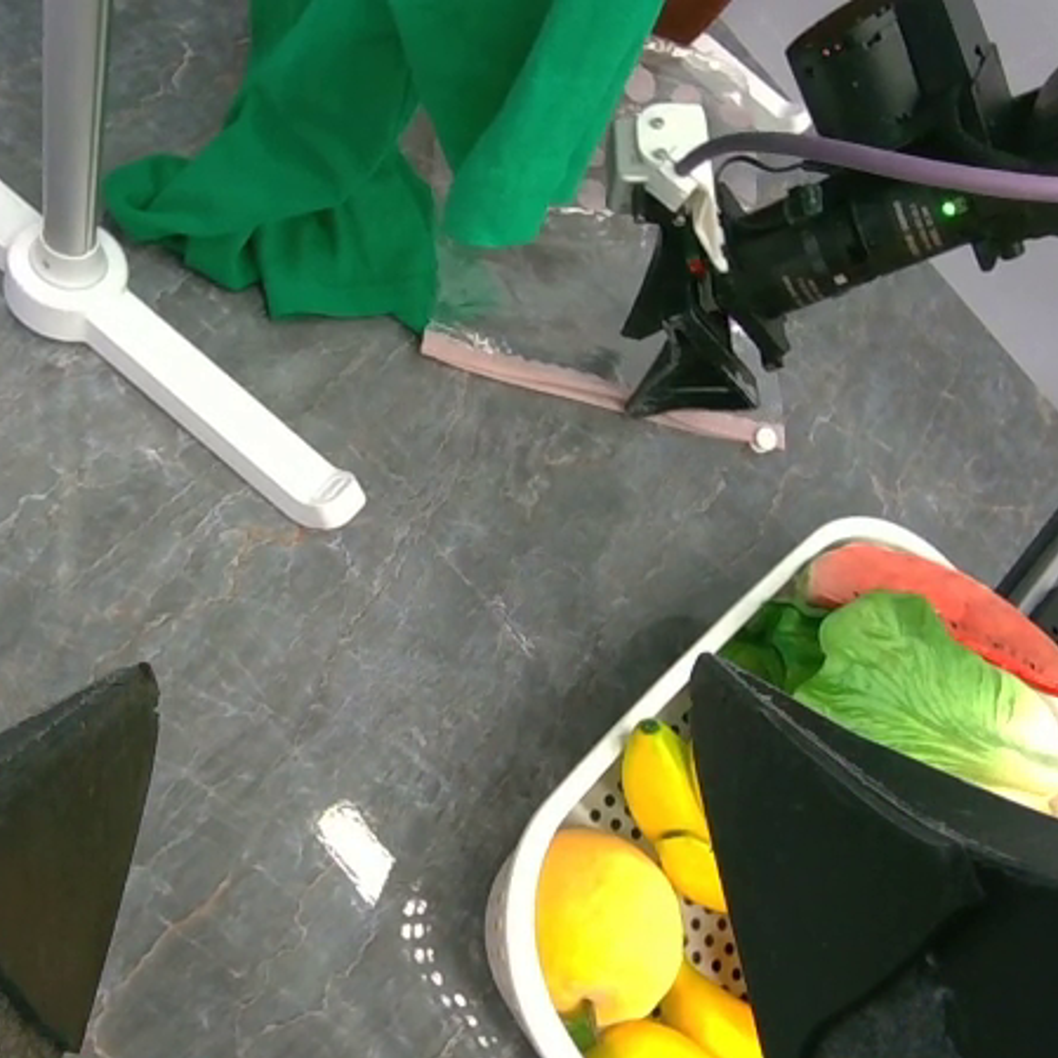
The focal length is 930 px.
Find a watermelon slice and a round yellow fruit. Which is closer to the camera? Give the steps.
Watermelon slice: pixel (979, 618), depth ≈ 47.4 cm
Round yellow fruit: pixel (609, 908), depth ≈ 38.2 cm
Comparison: 38.2 < 47.4
Closer: round yellow fruit
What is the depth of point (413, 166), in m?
0.598
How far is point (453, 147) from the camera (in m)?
0.267
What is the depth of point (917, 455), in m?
0.676
